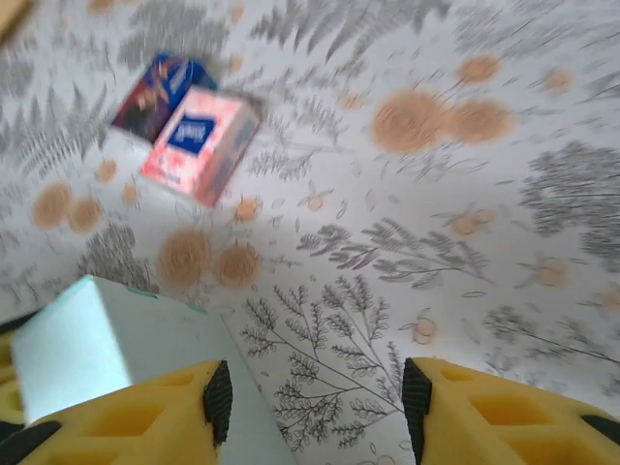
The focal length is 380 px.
Operator: To find the box at x=195, y=155 in a copy of this photo rotated 180 degrees, should you look on the right or left?
Options: right | left
Robot: right
Operator: If the robot turned its wrist camera as little as possible so that the box at x=195, y=155 just slipped out of view, would it turn right or left?
Options: right | left
Robot: right
